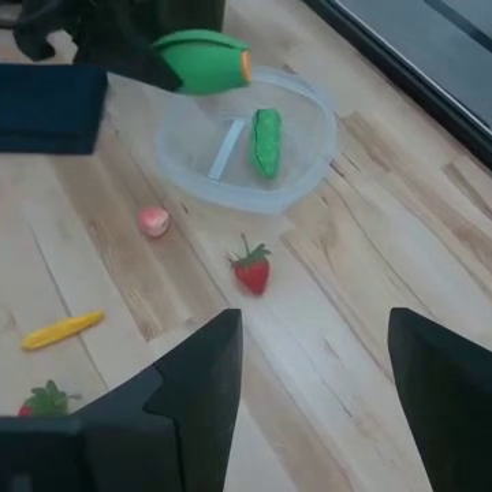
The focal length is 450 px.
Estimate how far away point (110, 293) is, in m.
0.403
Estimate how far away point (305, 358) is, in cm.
38.3
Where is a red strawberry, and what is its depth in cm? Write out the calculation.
Pixel: (250, 267)
Opposite edges: (236, 259), (268, 273)
Size in pixels = √((268 - 236)² + (273 - 259)²) = 35 px
Actual size ≈ 3.2 cm
Depth = focal length × actual size / size in pixels = 450 × 3.2 / 35 = 41.1 cm
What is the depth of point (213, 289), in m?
0.410
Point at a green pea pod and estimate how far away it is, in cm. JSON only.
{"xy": [265, 120], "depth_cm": 46.9}
